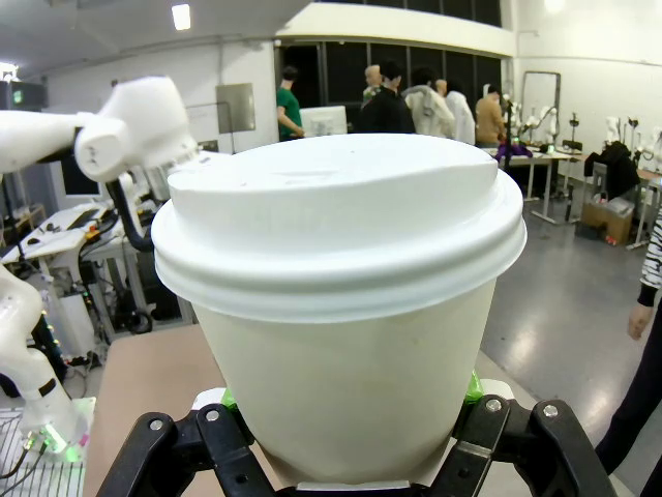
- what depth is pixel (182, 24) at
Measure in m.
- about 3.83 metres
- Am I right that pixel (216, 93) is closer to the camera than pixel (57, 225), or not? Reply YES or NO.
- NO
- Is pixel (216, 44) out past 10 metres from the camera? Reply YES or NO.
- NO
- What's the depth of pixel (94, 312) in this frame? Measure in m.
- about 2.22 metres
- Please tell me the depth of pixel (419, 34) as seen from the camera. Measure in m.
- about 5.69 metres
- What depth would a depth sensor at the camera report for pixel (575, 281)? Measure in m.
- about 2.79 metres
